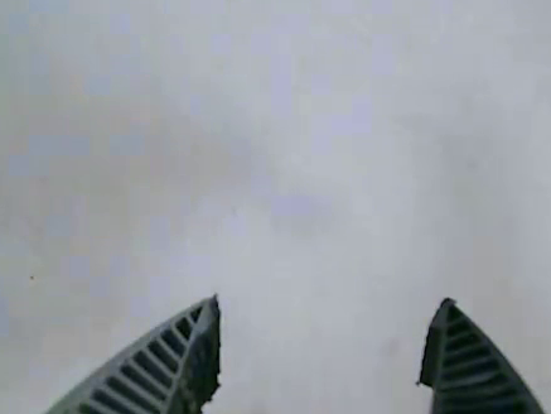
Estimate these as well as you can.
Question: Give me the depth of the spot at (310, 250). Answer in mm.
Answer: 199 millimeters.

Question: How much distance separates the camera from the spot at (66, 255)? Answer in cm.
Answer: 17.6 centimeters.

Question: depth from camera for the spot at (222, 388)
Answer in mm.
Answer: 179 millimeters.

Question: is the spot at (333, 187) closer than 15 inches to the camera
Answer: Yes.

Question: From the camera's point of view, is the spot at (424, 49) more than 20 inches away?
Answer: No.

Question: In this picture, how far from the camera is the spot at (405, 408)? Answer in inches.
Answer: 7.6 inches.

